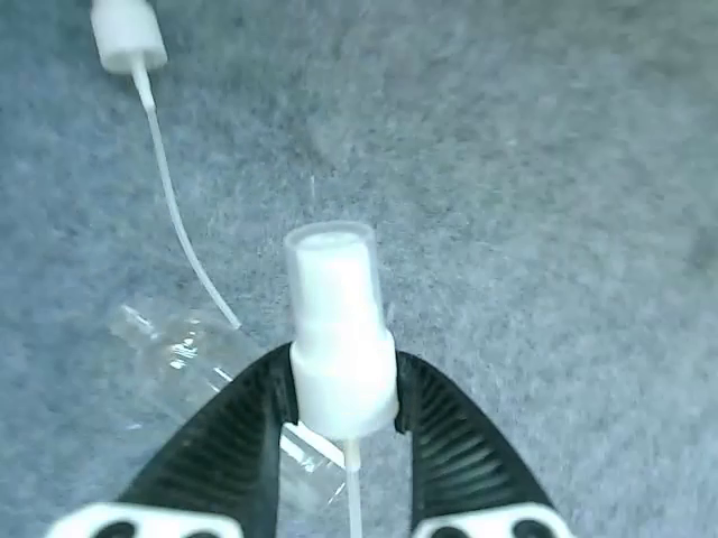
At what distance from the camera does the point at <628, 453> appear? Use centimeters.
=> 24.4 cm
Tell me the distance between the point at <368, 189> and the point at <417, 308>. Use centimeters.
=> 5.6 cm
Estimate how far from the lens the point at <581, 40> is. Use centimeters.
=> 20.5 cm
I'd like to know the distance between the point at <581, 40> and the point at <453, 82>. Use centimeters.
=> 5.4 cm
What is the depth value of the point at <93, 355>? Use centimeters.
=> 21.5 cm
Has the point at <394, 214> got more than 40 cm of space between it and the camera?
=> no
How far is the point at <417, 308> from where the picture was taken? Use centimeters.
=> 22.2 cm
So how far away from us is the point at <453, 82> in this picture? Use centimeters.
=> 20.5 cm
